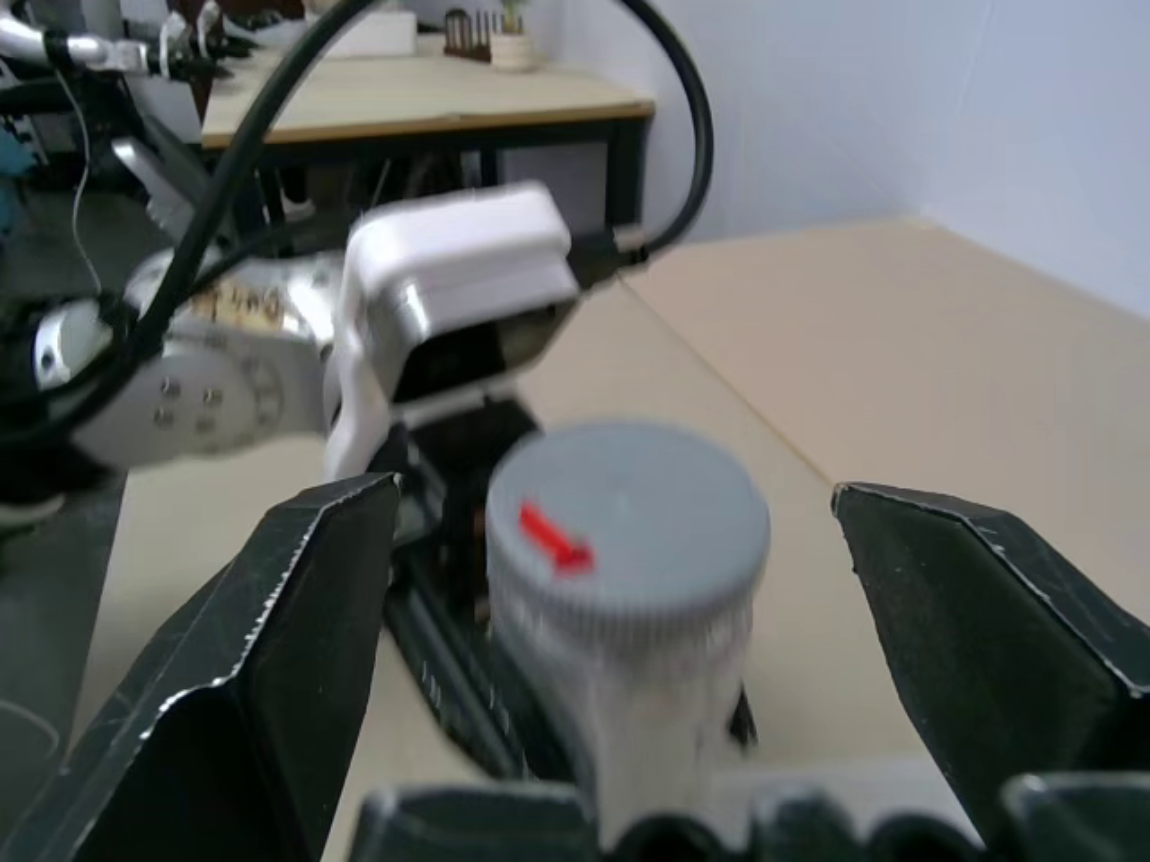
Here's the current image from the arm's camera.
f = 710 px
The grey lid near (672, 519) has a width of 46mm.
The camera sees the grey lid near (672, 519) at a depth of 118mm.
